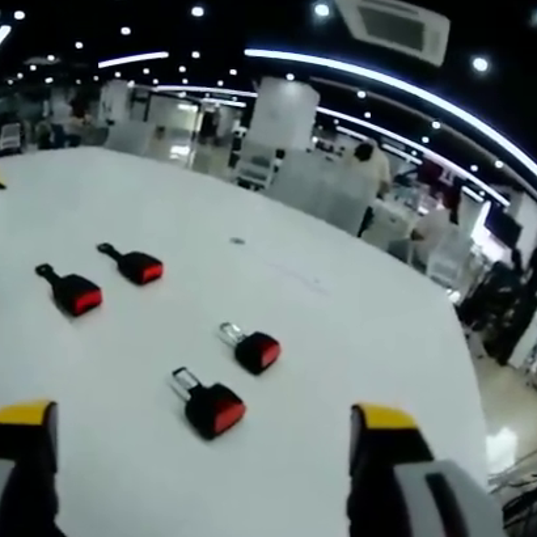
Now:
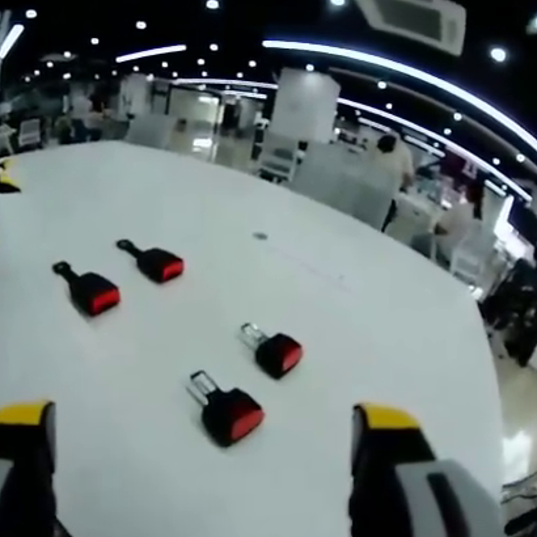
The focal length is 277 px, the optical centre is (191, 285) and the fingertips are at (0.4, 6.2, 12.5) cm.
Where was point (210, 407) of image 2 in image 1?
[192, 402]
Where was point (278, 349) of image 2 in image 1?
[256, 346]
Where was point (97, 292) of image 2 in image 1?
[80, 293]
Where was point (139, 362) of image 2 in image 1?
[122, 360]
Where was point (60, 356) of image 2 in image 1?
[45, 355]
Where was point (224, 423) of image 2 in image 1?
[207, 417]
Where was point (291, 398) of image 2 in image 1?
[272, 393]
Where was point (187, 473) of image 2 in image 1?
[173, 466]
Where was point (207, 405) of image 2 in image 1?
[190, 400]
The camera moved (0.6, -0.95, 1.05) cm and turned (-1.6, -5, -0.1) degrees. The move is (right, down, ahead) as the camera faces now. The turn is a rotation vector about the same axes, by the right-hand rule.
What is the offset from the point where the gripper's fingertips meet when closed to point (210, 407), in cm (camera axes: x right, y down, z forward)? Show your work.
In image 1: (192, 402)
Lens distortion: too large to triangulate
Depth ≈ 24.7 cm
Right of the camera ≈ 1.8 cm
Down from the camera ≈ 11.8 cm
From the fingertips = (right, down, depth) − fingertips = (1.8, 11.8, 24.7) − (0.4, 6.2, 12.5) = (1.4, 5.6, 12.2) cm
Between the fingers? no
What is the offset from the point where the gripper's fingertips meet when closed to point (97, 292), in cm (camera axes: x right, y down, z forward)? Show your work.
In image 1: (80, 293)
Lens distortion: too large to triangulate
Depth ≈ 34.4 cm
Right of the camera ≈ -12.1 cm
Down from the camera ≈ 1.0 cm
From the fingertips = (right, down, depth) − fingertips = (-12.1, 1.0, 34.4) − (0.4, 6.2, 12.5) = (-12.5, -5.2, 21.9) cm
Between the fingers? no
